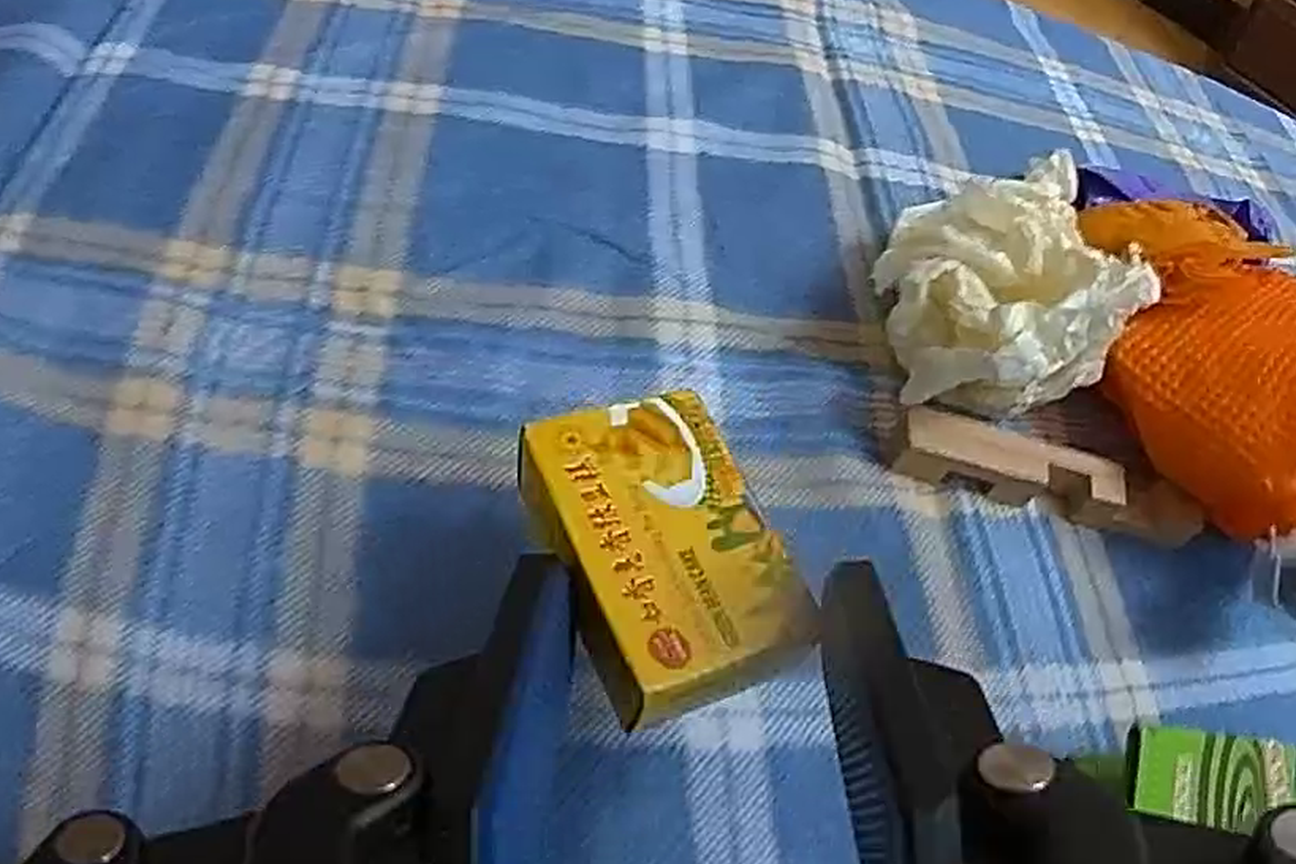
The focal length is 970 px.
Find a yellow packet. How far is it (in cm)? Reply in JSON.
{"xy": [636, 492], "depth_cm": 12.3}
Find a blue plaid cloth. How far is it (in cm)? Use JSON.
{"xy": [83, 458], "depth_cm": 14.5}
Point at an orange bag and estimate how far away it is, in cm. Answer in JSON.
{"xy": [1252, 393], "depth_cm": 18.2}
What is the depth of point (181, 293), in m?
0.17
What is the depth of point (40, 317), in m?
0.16
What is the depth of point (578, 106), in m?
0.25
